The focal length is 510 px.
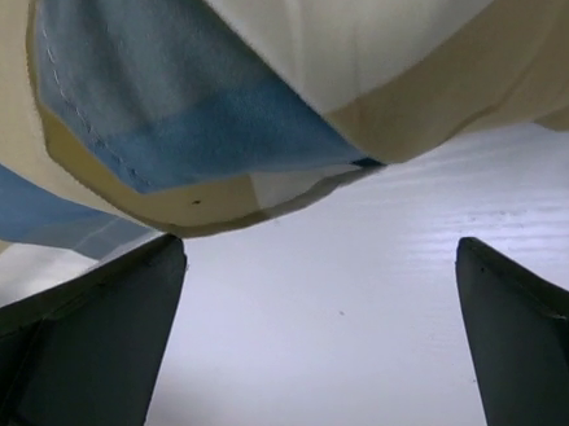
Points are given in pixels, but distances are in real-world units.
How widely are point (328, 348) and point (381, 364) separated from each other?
0.118 ft

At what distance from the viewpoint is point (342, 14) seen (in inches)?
3.55

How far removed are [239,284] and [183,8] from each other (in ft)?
0.84

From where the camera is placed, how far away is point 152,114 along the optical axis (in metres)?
0.11

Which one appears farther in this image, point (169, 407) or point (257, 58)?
point (169, 407)

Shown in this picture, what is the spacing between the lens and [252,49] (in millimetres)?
97

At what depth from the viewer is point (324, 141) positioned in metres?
0.11

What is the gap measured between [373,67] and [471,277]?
65 millimetres

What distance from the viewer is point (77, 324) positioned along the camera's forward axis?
96mm

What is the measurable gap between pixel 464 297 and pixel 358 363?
0.579 feet

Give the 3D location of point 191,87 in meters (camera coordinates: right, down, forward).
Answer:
(-0.019, -0.025, 0.105)

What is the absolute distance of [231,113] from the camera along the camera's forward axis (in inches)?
4.15

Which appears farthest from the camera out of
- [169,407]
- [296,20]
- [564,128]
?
[169,407]

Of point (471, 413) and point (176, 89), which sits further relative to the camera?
point (471, 413)

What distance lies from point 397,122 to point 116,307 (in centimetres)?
7.0

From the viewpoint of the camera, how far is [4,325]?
88mm

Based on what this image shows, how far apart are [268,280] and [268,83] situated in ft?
0.75

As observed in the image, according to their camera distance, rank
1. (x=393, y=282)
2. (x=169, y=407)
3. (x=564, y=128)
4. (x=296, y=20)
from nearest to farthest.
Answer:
(x=296, y=20)
(x=564, y=128)
(x=393, y=282)
(x=169, y=407)

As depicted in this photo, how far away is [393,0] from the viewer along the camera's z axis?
0.09 m

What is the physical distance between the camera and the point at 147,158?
4.68 inches

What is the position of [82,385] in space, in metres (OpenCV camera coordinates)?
(-0.036, 0.031, 0.098)

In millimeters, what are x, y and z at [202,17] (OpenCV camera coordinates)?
(-15, -36, 95)

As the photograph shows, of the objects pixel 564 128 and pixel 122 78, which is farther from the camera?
pixel 564 128
